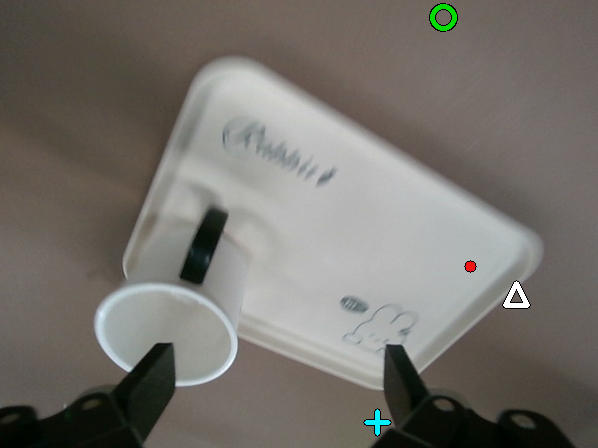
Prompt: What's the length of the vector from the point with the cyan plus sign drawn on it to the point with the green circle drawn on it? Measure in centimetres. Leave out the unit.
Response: 41.8

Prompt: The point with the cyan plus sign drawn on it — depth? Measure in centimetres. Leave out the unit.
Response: 42.9

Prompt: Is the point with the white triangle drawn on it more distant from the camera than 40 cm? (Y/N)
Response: N

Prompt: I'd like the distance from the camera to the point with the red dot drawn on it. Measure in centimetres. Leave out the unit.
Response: 31.6

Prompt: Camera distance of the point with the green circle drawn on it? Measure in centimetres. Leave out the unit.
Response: 22.5

